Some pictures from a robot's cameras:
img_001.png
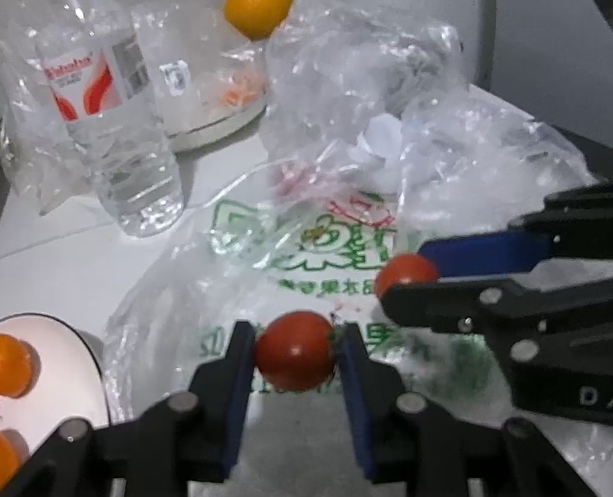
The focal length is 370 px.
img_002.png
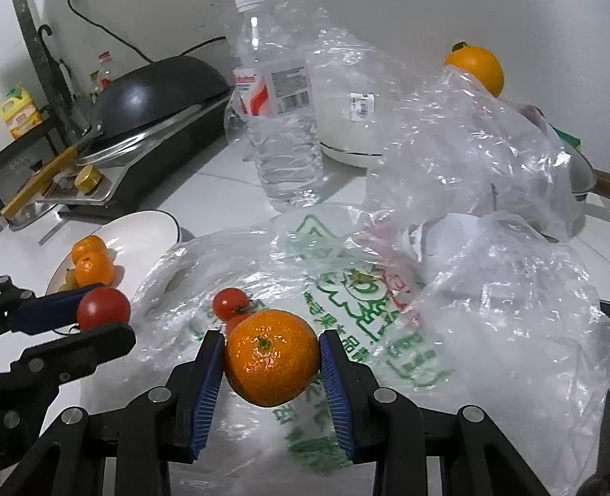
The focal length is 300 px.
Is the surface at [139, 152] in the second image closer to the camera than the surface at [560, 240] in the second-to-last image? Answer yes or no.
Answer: No
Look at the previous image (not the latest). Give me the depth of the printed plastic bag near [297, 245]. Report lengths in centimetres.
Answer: 24.8cm
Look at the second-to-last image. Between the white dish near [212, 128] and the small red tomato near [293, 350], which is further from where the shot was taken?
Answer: The white dish
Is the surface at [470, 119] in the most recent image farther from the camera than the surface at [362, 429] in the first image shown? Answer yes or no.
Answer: Yes
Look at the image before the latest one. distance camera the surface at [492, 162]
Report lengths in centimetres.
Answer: 22.7cm
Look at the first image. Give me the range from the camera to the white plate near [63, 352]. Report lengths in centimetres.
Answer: 17.8cm
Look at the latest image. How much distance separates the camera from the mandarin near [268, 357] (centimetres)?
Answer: 10.2cm
